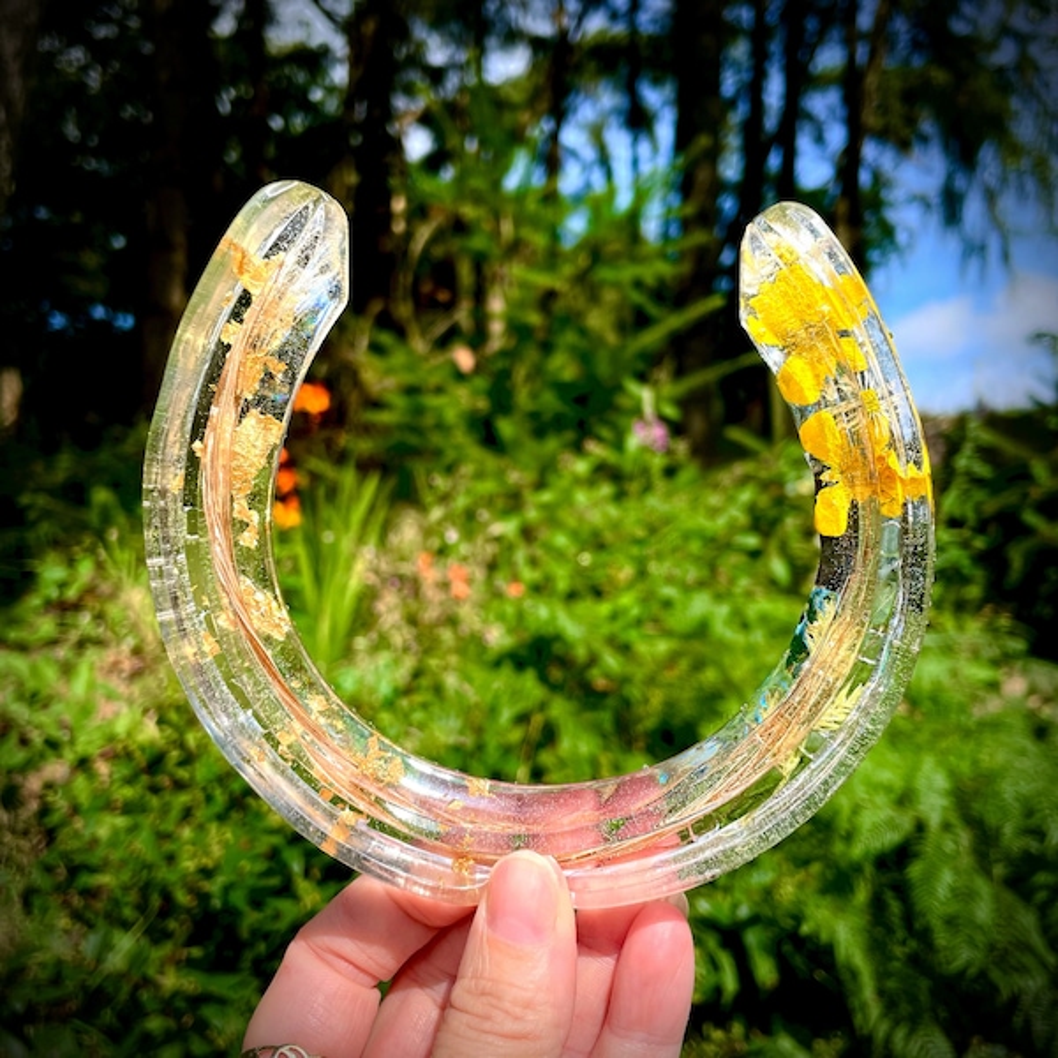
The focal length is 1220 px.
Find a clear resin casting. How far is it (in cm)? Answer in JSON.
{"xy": [473, 812], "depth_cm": 21.2}
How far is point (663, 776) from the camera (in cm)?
21.0
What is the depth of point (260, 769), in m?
0.20
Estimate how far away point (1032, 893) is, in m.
0.30
